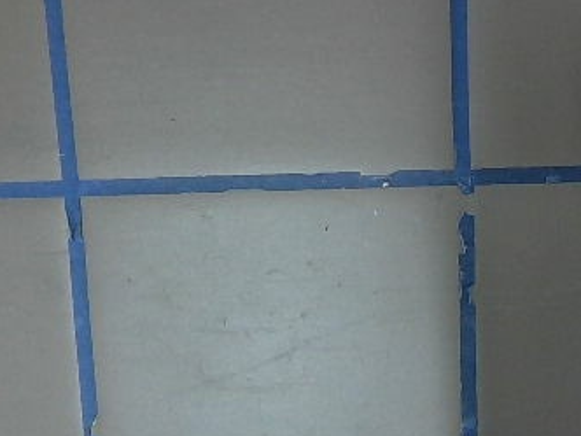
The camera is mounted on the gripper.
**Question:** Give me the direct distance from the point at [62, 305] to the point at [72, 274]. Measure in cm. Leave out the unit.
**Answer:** 2.2

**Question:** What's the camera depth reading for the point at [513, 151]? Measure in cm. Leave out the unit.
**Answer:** 47.1

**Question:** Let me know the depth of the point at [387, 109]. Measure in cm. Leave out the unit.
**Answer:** 47.8

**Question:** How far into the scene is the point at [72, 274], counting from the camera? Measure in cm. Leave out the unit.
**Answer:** 52.1

